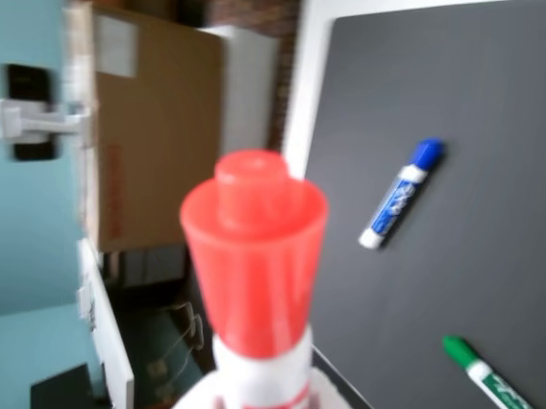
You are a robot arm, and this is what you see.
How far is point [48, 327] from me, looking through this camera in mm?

Looks like 2520 mm.

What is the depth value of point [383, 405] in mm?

361 mm or so.

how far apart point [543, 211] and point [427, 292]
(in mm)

Looks like 119 mm.

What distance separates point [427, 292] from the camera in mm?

Its depth is about 314 mm.

